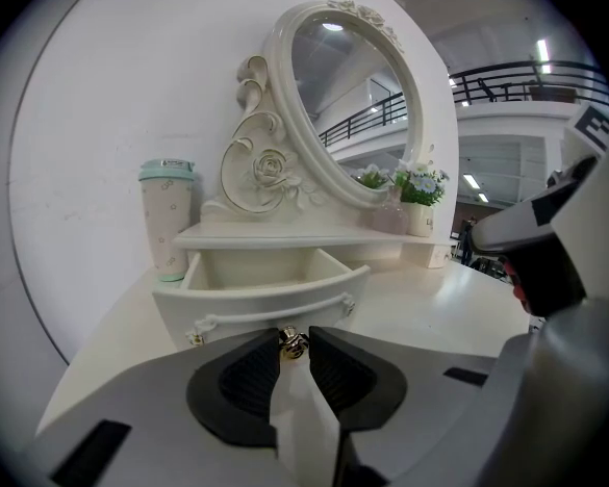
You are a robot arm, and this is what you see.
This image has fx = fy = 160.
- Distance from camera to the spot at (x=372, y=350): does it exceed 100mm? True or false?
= False.
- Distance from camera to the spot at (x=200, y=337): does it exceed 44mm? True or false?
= True.
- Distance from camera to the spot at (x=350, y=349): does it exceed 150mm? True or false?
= False.
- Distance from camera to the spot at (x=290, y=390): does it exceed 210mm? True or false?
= False.
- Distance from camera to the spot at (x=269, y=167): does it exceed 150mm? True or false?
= True.
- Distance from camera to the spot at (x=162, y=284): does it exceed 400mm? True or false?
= False.
